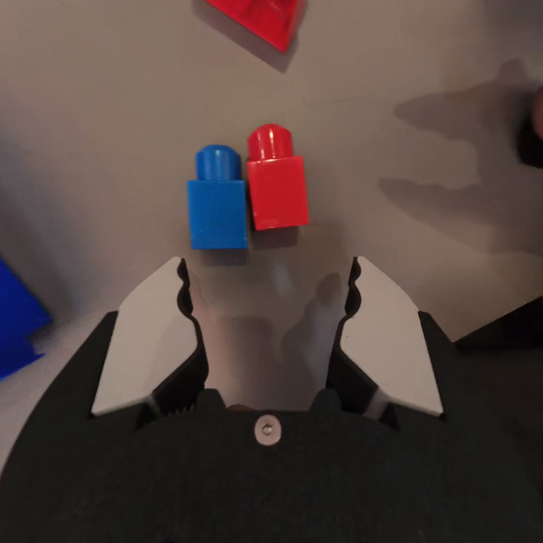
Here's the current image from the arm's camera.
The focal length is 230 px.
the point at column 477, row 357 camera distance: 7.5 in
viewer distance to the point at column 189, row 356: 2.7 in
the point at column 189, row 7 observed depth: 5.4 in
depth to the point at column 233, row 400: 7.2 in
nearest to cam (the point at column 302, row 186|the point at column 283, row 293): the point at column 302, row 186
